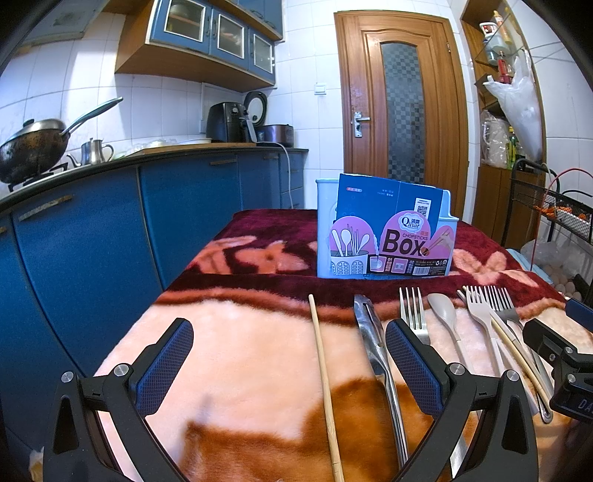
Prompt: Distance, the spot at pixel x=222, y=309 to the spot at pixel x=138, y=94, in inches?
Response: That's roughly 48.4 inches.

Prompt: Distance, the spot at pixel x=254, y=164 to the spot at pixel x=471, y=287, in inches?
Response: That's roughly 38.6 inches.

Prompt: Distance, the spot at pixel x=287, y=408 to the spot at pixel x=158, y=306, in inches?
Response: That's roughly 7.0 inches.

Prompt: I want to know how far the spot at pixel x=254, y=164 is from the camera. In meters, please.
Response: 0.985 meters or so.

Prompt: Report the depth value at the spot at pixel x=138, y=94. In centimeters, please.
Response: I'd say 74.2 centimeters.

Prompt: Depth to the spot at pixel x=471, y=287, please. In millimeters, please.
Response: Depth: 200 millimeters.

